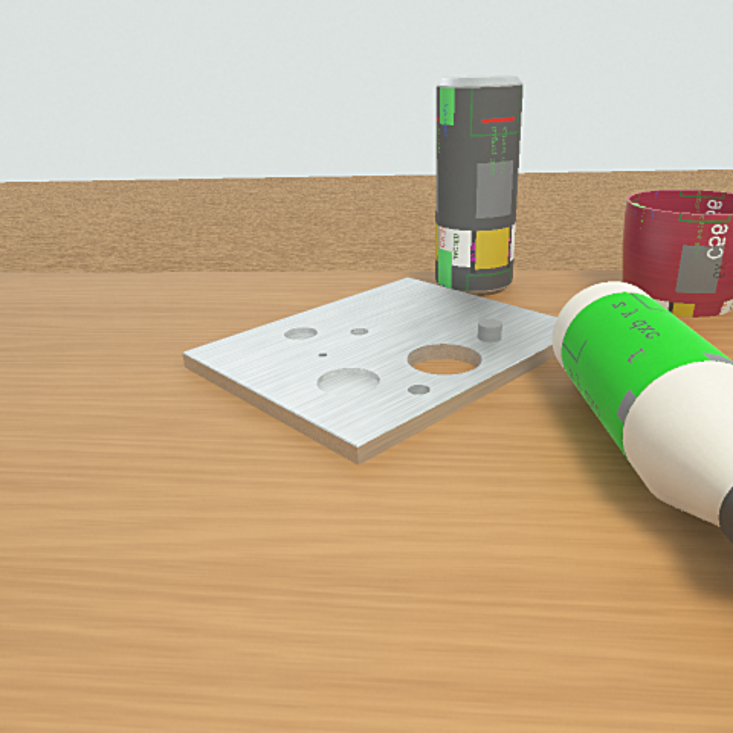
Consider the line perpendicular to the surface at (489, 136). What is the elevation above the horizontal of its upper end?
Approximately 0°
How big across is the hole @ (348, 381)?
Approximately 3.0 cm
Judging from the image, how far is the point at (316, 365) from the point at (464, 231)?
Approximately 15.3 cm
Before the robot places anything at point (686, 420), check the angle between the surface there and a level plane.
Approximately 49°
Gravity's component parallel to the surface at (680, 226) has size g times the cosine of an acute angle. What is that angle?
Approximately 1°
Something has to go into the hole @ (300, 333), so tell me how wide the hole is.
Approximately 1.9 cm
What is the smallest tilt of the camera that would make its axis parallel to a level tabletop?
Approximately 25°
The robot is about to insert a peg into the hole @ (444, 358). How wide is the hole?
Approximately 3.8 cm
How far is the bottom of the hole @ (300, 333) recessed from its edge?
Approximately 0.3 cm
